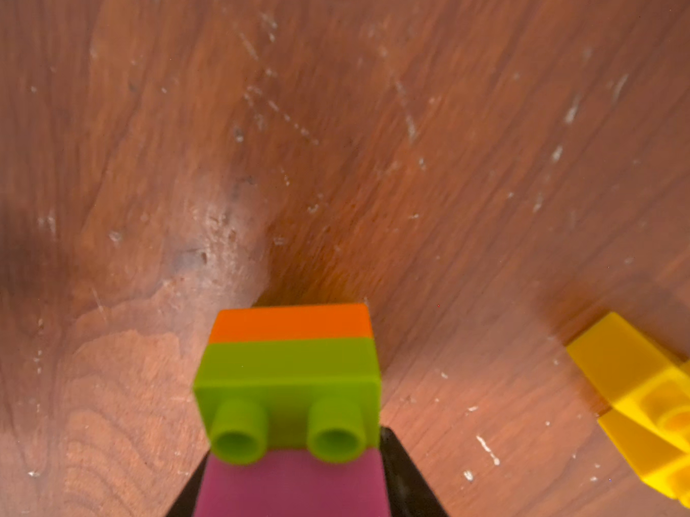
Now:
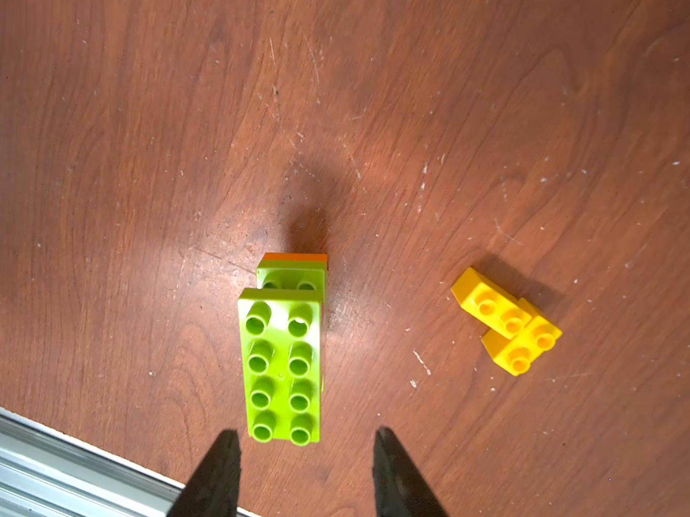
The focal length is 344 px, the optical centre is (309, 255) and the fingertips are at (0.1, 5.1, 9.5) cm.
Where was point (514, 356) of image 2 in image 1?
out of view
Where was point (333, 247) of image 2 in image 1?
[344, 280]
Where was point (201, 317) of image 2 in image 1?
[99, 399]
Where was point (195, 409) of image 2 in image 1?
[118, 513]
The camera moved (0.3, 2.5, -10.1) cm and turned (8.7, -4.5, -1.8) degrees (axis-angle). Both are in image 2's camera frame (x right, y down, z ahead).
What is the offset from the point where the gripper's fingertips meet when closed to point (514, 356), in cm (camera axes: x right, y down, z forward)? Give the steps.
Same point in image 1: out of view, so can't triangulate
Depth: about 17.6 cm
Right of the camera: about 10.5 cm
Down from the camera: about 4.9 cm
Offset = (right, down, depth) - fingertips = (10.5, 4.9, 17.6) - (0.1, 5.1, 9.5) = (10.4, -0.2, 8.1) cm
Between the fingers? no
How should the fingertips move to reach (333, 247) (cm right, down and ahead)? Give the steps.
Same point in image 1: (344, 280)
Lens distortion: small
Without the rotation = (344, 280) rotated by (-8.7, 4.5, 1.8) degrees = (371, 336)
Disparity in y = 336 - 247 = 89 px
Pixels from centre = 336 - 255 = 81 px
Depth = (focal length * move down - pixels from centre * move ahead) / disparity = (344 * 2.5 - 81 * (-10.1)) / 89 = (860 - (-818.1)) / 89 = 1678.1 / 89 = 18.9 cm
Right of the camera = (x - centre x) * depth / focal length = (333 - 309) * 18.9 / 344 = 1.3 cm
Down from the camera = (y - centre y) * depth / focal length = (247 - 255) * 18.9 / 344 = -0.4 cm
Offset = (right, down, depth) - fingertips = (1.3, -0.4, 18.9) - (0.1, 5.1, 9.5) = (1.2, -5.5, 9.4) cm
Between the fingers? no
